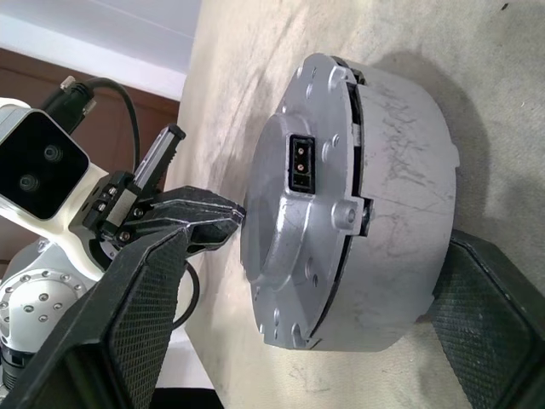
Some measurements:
Which is nearest the camera out of the spot at pixel column 325, row 141 and the spot at pixel column 130, row 348? Tell me briefly.
Pretty sure it's the spot at pixel column 130, row 348.

Quick sanity check: the spot at pixel column 487, row 203 more than 20 centimeters out from the camera? Write 1 for yes and 0 for no.
0

Estimate depth: the spot at pixel column 388, row 149. [cm] Tell me briefly.
It's 7.5 centimeters away.

Can you estimate how far the spot at pixel column 325, row 141 is from the spot at pixel column 318, row 310, in cm? Tell me briefly.
It's about 4.2 centimeters.

Could you estimate how far the spot at pixel column 318, row 310 is from the camera, in cm? Tell me briefly.
Looks like 8.1 centimeters.

30 centimeters: is the spot at pixel column 345, row 360 farther than that from the camera? Write 1 for yes and 0 for no.
0

Let me know the depth of the spot at pixel column 370, row 219. [cm] Tell me briefly.
Depth: 7.5 centimeters.

